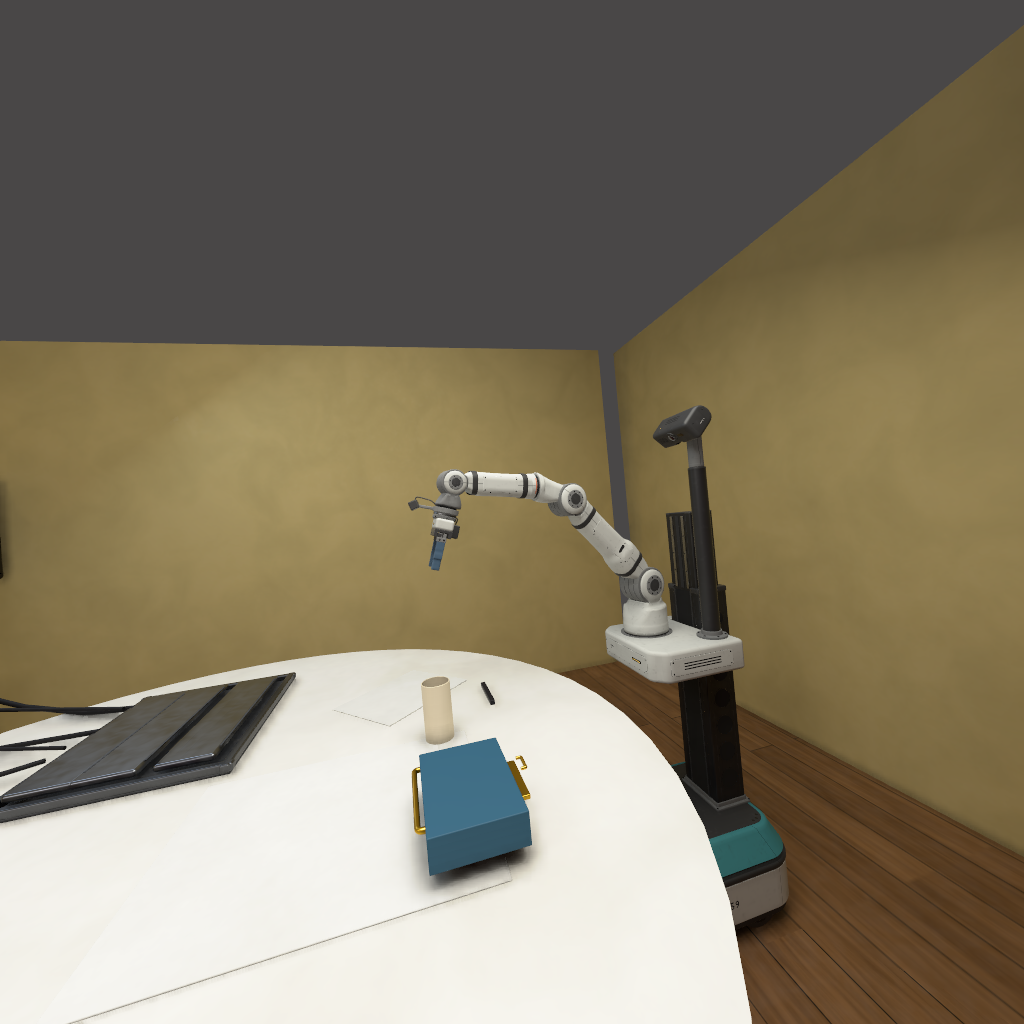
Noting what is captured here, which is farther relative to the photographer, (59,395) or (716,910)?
(59,395)

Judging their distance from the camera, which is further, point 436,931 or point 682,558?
point 682,558

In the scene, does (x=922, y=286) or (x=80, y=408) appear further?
(x=80, y=408)

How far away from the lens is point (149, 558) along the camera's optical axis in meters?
2.689

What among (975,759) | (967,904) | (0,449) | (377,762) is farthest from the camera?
(0,449)

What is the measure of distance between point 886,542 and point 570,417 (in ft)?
7.284

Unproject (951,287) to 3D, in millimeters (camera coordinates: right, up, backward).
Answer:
(1521, 777, -1464)

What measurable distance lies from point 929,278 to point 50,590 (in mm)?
4603

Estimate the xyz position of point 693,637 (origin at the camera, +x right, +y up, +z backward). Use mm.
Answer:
(563, -389, -1311)

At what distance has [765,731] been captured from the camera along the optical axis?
228.5 cm

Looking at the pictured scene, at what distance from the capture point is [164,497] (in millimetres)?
2720

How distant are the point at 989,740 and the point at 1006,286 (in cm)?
151.5

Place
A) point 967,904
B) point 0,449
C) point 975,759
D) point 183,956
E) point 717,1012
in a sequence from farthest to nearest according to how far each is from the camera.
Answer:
point 0,449
point 975,759
point 967,904
point 183,956
point 717,1012

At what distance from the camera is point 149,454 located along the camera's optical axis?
8.877 ft

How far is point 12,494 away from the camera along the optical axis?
8.273 ft

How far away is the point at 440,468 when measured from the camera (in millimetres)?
3180

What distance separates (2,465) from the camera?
2514mm

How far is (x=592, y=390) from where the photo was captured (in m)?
3.523

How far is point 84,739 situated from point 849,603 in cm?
281.4

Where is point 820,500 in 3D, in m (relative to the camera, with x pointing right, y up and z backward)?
(1.446, 0.054, -1.981)

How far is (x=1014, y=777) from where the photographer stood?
141.5 cm

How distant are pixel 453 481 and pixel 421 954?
2.829ft

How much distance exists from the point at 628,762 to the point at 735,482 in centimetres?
201.6
